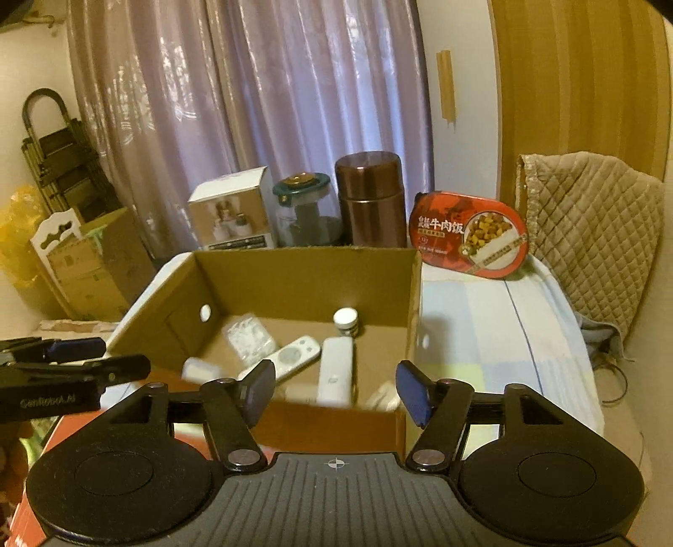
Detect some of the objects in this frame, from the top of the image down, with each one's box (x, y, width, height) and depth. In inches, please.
brown metal canister: [335, 151, 72, 96]; 18.6 in
clear jar: [273, 173, 70, 74]; 20.1 in
red instant meal box: [409, 192, 119, 87]; 18.0 in
brown cardboard box: [48, 209, 108, 112]; 37.4 in
open cardboard box: [108, 247, 313, 208]; 17.2 in
clear jar: [333, 308, 26, 30]; 16.3 in
clear plastic packet: [223, 313, 56, 55]; 16.9 in
white remote control: [238, 336, 83, 47]; 16.0 in
white remote control: [316, 336, 38, 72]; 13.8 in

